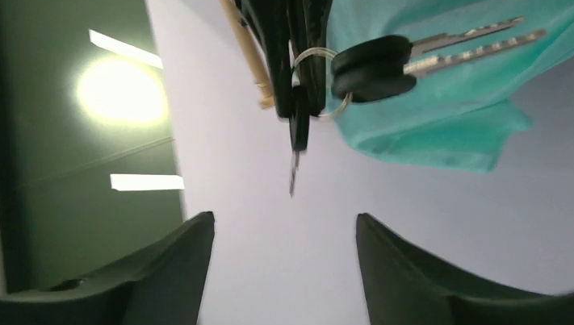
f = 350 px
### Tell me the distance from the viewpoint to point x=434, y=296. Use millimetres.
Roughly 67 millimetres.

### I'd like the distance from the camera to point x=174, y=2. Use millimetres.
Roughly 921 millimetres.

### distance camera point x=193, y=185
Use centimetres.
Roughly 88.8 centimetres.

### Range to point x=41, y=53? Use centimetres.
Roughly 247.4 centimetres.

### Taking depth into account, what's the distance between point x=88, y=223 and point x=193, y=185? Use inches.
Roughly 69.5 inches.

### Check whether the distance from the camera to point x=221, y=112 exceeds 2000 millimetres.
No.

